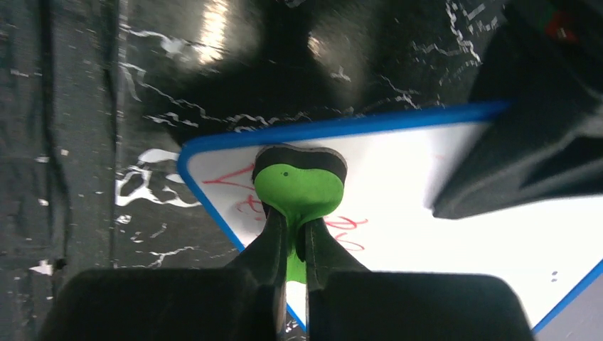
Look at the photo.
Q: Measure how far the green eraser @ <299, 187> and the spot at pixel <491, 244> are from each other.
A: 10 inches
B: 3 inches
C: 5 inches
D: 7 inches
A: C
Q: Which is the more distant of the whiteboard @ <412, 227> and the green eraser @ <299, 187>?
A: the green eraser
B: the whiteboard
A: B
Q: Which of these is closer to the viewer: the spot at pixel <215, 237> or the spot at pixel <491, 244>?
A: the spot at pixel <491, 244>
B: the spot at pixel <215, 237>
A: A
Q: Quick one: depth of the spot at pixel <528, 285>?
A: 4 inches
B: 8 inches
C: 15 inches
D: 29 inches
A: B
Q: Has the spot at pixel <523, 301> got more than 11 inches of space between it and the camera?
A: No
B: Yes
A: A
